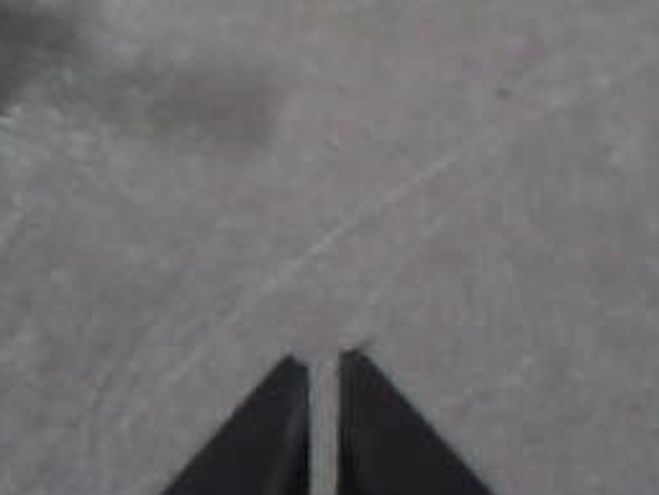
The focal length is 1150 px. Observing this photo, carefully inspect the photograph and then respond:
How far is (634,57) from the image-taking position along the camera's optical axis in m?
0.507

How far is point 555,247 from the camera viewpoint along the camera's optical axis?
0.381 meters

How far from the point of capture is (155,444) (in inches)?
11.21

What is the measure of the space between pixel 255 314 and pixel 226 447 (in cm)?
22.6

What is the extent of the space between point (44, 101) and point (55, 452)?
0.512 feet

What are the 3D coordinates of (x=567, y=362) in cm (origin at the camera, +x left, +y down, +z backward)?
(-6.8, 3.2, -33.6)

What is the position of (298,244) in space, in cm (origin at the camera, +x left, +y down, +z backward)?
(0.9, -0.1, -35.7)

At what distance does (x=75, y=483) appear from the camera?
0.891 ft

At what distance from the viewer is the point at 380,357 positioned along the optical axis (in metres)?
0.324

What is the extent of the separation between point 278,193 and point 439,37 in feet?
0.487

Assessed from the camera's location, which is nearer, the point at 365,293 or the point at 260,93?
the point at 365,293

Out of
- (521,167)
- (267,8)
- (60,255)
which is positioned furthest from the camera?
(267,8)

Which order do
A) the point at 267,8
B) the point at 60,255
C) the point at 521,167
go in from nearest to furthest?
the point at 60,255 → the point at 521,167 → the point at 267,8

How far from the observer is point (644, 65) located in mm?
504

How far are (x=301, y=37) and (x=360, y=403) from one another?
14.58 inches

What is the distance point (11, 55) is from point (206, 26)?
0.270ft

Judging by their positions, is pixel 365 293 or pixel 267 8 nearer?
pixel 365 293

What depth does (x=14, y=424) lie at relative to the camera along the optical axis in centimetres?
28.2

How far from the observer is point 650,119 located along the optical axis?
0.464 meters

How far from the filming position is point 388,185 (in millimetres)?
391

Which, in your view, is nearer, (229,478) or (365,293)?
(229,478)

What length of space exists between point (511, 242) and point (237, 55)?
13.7cm

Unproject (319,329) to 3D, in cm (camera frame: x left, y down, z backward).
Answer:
(0.3, 2.3, -32.8)
